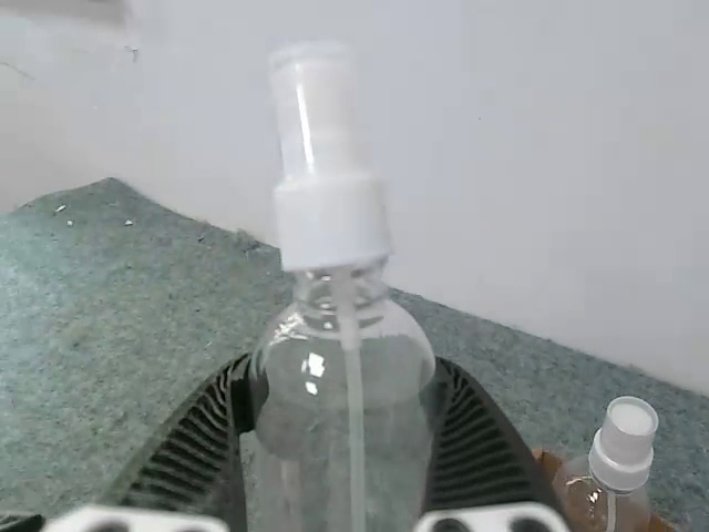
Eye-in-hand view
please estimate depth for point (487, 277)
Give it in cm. Point (487, 277) appears at a camera distance of 52.1 cm.
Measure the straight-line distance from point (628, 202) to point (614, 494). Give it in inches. The distance from point (628, 202) to point (614, 494) is 9.9 in.
